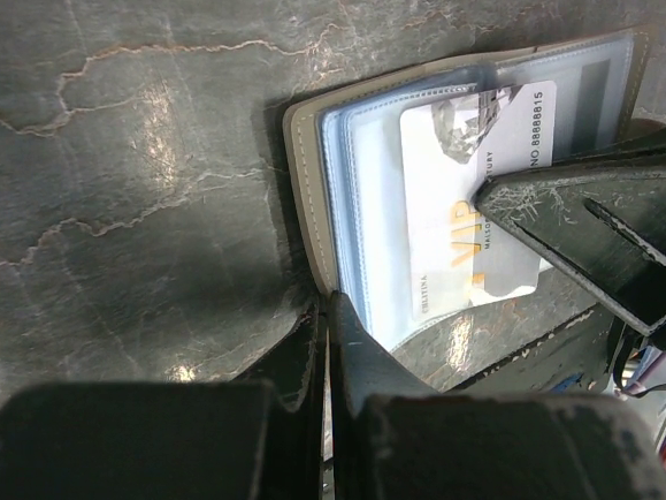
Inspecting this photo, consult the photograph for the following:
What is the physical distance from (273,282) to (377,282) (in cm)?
3.6

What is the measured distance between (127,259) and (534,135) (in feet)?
0.461

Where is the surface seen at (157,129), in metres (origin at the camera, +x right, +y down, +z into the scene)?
(-0.041, -0.028, 0.104)

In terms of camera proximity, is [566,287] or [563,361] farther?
[563,361]

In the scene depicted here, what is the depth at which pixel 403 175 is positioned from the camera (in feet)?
0.469

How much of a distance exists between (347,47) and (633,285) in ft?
0.442

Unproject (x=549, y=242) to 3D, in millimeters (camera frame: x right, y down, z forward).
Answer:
(79, -3, 163)

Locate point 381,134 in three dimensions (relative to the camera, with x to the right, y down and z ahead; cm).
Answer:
(1.4, -3.4, 13.2)

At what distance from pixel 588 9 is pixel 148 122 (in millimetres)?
199

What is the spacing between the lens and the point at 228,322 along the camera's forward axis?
13.6 centimetres

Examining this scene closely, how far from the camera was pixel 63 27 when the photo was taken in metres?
0.087

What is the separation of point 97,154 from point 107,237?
2.0 cm

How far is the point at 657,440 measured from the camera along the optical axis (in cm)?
75.6

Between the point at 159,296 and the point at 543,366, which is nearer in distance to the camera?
the point at 159,296

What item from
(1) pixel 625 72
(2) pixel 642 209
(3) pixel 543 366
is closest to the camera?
(2) pixel 642 209

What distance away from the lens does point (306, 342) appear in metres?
0.102

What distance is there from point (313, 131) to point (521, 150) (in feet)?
0.273

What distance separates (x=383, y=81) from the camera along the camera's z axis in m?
0.137

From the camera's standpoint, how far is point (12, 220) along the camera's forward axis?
9.3 cm

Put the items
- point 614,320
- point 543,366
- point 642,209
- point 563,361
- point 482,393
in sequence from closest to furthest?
point 482,393
point 642,209
point 543,366
point 563,361
point 614,320

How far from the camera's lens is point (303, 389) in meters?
0.075

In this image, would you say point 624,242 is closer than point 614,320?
Yes

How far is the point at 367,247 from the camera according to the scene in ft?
0.478
